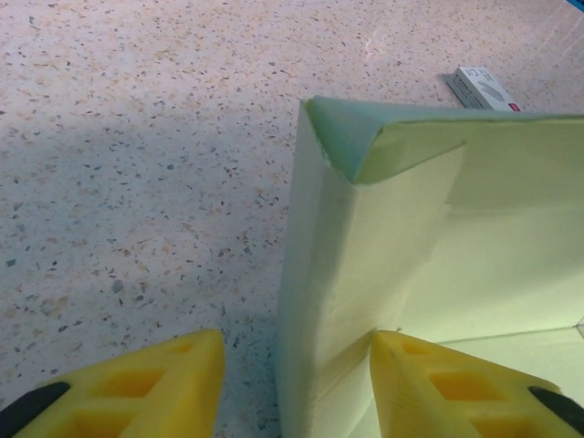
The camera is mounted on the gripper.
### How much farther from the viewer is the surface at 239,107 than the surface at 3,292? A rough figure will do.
3 inches

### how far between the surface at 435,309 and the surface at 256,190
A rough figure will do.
4 inches

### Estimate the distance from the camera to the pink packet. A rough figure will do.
no pink packet in this image

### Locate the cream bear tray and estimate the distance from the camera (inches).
no cream bear tray in view

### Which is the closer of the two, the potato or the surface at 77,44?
not in view

